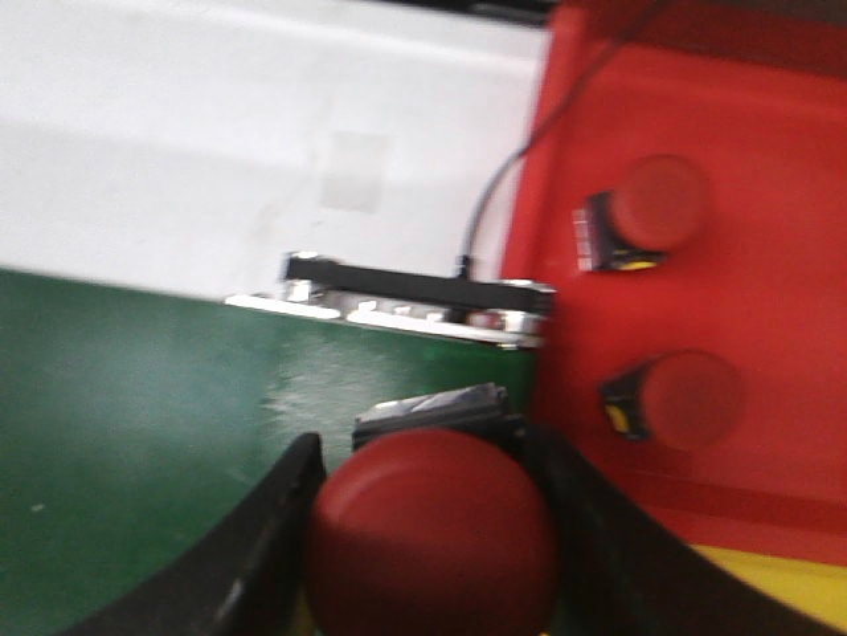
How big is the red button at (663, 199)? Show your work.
Real span: about 3.9 cm
Endpoints: (631, 243), (691, 163)
Span in pixels = sqrt((691 - 631)^2 + (243 - 163)^2) = 100 px
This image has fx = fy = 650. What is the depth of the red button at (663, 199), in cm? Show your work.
Depth = focal length * real span / span in pixels = 650 * 3.9 / 100 = 25.4 cm
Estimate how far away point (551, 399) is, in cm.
32.3
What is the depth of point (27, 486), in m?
0.255
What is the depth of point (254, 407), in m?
0.257
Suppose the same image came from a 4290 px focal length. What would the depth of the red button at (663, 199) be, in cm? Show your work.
Depth = focal length * real span / span in pixels = 4290 * 3.9 / 100 = 167.3 cm
